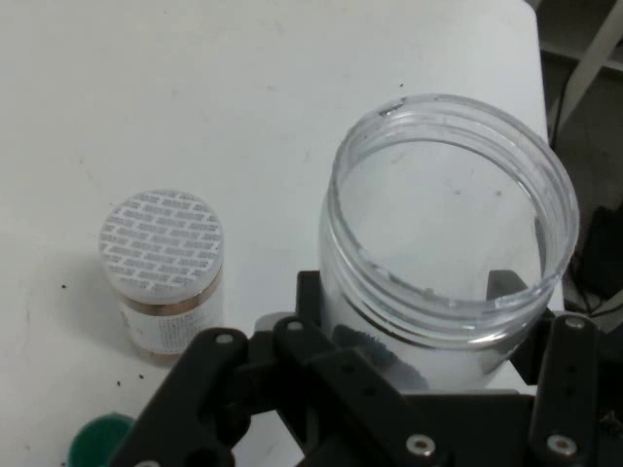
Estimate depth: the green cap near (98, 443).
10.8 in
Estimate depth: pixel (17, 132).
18.9 in
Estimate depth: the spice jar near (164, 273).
12.0 in
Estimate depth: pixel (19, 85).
19.9 in
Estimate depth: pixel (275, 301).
17.0 in
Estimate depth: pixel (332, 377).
4.4 in
